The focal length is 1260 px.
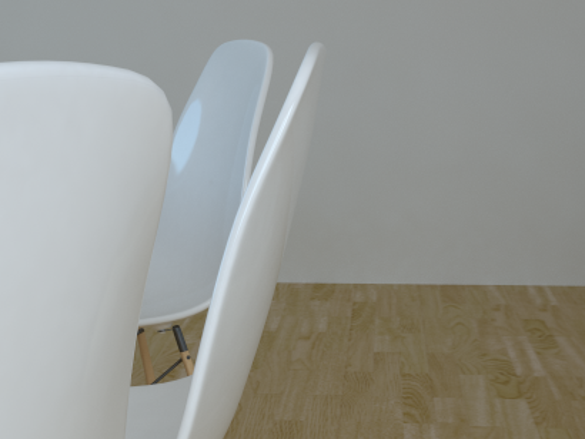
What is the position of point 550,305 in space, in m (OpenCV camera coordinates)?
(0.86, 0.29, 4.27)

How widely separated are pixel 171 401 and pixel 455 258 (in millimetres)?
3182

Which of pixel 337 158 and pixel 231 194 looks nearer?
pixel 231 194

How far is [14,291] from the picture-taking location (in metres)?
0.52

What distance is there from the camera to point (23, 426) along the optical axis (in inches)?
21.8

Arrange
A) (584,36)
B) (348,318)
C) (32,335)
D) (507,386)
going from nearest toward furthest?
1. (32,335)
2. (507,386)
3. (348,318)
4. (584,36)

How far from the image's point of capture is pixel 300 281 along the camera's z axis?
4.67 meters

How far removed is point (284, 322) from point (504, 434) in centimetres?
124

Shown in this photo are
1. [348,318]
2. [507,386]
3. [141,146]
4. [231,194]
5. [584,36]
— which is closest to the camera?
[141,146]

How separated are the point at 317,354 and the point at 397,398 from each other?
49cm

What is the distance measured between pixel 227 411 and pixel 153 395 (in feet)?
0.99

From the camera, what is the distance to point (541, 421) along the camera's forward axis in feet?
9.86

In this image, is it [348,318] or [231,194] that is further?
[348,318]

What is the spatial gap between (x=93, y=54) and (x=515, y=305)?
69.1 inches

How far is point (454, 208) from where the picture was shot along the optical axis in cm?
460

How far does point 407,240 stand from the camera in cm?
463

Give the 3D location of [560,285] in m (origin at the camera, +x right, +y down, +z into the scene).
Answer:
(0.96, 0.24, 4.61)

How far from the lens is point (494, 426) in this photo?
9.71ft

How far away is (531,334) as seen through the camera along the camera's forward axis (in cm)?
387

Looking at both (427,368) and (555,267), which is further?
(555,267)

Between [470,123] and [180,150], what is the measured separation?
238cm

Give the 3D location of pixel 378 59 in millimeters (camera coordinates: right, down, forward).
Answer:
(304, -568, 4536)

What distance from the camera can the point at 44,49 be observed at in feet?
15.2
